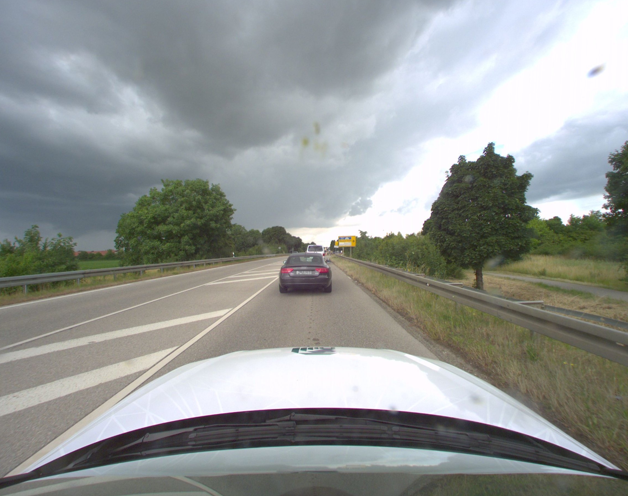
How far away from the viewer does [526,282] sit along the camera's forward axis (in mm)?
20702

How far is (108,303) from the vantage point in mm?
7778

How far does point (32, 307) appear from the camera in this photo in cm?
718

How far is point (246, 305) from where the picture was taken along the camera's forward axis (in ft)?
23.9

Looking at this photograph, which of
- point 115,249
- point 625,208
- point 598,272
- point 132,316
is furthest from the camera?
point 115,249

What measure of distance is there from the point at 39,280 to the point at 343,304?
10.5m

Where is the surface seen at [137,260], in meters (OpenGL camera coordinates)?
(-18.08, -1.26, -26.96)

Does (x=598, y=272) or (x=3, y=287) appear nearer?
(x=3, y=287)

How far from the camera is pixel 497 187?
1454cm

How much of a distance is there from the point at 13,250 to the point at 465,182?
76.3 feet

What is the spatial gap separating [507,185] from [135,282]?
1967cm

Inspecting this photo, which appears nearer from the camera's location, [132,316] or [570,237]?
[132,316]

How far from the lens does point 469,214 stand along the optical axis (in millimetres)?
14808

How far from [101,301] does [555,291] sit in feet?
69.9

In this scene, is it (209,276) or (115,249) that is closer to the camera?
(209,276)

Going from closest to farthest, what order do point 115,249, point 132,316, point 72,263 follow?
point 132,316
point 72,263
point 115,249

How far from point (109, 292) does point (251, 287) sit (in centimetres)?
524

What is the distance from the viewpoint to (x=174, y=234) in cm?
2583

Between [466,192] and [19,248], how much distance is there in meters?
22.4

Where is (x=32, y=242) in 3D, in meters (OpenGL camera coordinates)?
(-12.57, 0.23, -11.70)

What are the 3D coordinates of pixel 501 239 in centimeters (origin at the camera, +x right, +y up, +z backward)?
(967, 45, -1392)

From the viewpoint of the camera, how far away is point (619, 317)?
8969 millimetres

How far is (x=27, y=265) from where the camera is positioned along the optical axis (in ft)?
32.9
